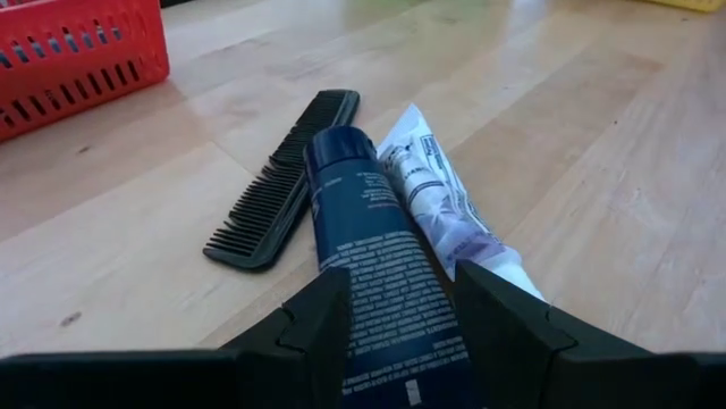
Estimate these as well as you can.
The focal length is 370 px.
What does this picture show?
It shows a gripper's black fingers around a dark blue tube on a wooden surface, next to a comb and a white and purple package.
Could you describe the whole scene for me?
A dark blue tube with a lot of fine print lies on a light wooden surface between two black gripper fingers, with a black comb to its left and a white and purple packaged item to its right. Part of a red slotted plastic basket shows at the upper left, and a bit of something yellow is at the upper right corner.
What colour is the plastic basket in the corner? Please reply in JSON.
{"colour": "red"}
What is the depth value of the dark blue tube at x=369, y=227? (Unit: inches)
4.6
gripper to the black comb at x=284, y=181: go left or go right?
left
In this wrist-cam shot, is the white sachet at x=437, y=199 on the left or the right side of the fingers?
right
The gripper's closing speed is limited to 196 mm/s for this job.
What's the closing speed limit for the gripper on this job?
The gripper's closing speed is limited to 196 mm/s.
